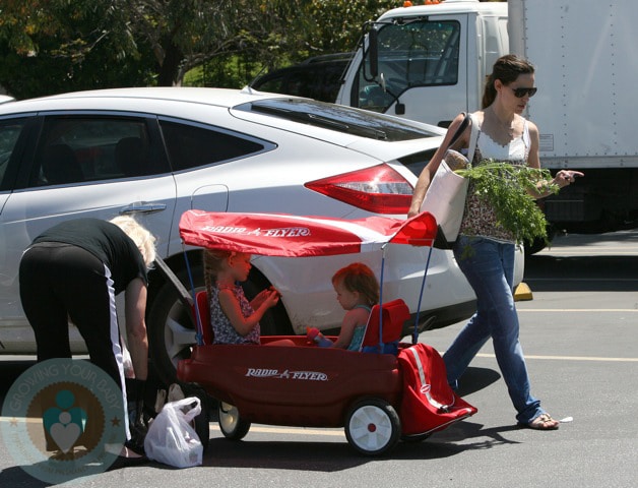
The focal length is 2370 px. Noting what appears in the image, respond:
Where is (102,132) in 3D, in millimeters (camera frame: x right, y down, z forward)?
(-1243, -637, 13603)

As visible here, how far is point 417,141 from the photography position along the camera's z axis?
44.3 ft

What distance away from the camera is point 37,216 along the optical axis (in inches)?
522

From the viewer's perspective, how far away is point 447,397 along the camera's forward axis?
37.1ft

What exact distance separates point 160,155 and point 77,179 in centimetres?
53

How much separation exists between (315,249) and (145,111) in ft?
9.79

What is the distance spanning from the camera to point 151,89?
14290 mm

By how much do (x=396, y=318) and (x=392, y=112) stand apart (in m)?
14.0

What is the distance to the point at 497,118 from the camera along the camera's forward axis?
11.8 meters

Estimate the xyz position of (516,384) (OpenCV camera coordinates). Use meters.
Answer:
(0.97, 0.69, 11.68)

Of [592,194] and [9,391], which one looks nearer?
[9,391]

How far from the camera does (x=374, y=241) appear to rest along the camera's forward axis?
1073cm

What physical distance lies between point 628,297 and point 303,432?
9271mm

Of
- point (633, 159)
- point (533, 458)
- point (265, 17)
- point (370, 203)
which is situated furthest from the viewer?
point (265, 17)

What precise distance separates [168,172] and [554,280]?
11679 millimetres

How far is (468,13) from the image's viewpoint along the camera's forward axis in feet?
81.3

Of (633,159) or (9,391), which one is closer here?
(9,391)

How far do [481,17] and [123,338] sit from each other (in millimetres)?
12448

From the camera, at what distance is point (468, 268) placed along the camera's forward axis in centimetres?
1174

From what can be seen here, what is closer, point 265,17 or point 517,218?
point 517,218

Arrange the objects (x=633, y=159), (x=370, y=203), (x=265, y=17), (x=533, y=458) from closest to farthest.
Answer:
(x=533, y=458) < (x=370, y=203) < (x=633, y=159) < (x=265, y=17)

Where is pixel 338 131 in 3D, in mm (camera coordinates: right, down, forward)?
(110, -626, 13233)

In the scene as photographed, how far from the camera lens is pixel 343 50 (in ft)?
147
